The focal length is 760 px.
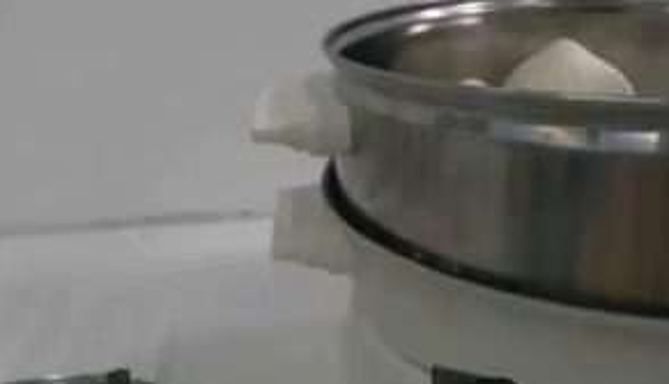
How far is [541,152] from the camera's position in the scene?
255 millimetres

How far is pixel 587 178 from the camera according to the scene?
0.823 feet

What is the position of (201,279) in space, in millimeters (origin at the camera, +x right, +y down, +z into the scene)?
(-111, 72, 612)

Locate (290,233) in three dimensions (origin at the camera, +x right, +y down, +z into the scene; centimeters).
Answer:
(-2.3, 2.1, 37.6)

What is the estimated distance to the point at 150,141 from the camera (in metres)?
0.696

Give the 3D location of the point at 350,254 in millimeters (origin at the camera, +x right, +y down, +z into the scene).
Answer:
(6, 29, 351)

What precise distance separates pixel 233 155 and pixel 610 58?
14.08 inches

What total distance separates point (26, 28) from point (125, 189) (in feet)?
0.566

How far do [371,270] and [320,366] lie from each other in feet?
0.583

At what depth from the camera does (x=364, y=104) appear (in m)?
0.313

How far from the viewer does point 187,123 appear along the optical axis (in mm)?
694

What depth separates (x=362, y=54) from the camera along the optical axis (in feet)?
1.348

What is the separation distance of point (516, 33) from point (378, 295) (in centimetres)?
21.0

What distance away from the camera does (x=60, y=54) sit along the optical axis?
0.660 metres

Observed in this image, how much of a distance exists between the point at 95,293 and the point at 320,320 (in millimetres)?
189

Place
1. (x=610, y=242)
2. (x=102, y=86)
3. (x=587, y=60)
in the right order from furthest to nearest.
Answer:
(x=102, y=86) → (x=587, y=60) → (x=610, y=242)

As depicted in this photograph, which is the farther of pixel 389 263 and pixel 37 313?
pixel 37 313

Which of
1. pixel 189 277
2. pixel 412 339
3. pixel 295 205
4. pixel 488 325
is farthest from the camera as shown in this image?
pixel 189 277

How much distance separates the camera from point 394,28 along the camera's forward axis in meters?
0.436

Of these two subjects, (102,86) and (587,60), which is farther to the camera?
(102,86)

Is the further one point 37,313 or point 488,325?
point 37,313

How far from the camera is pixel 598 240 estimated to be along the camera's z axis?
0.843 feet

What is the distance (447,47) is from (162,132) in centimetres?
32.6
